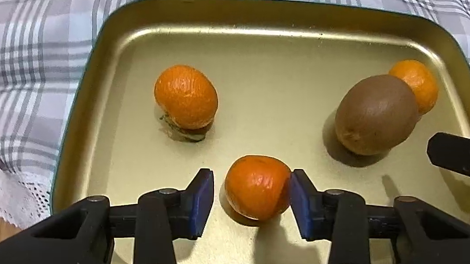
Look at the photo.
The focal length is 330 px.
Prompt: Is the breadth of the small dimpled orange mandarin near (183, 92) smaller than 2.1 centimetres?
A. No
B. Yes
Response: A. No

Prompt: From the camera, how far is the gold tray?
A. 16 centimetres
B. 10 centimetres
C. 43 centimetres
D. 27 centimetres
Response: D. 27 centimetres

